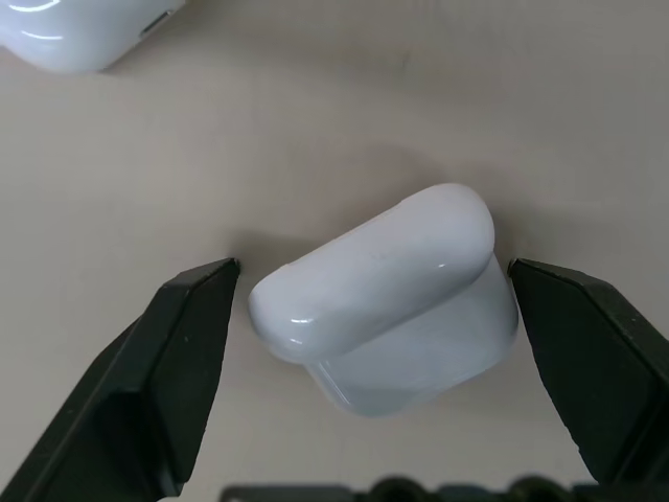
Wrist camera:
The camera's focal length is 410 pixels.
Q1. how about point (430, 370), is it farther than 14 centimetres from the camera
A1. no

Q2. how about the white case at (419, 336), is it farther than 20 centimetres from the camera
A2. no

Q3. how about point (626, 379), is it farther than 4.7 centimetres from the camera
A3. yes

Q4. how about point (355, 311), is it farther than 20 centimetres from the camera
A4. no

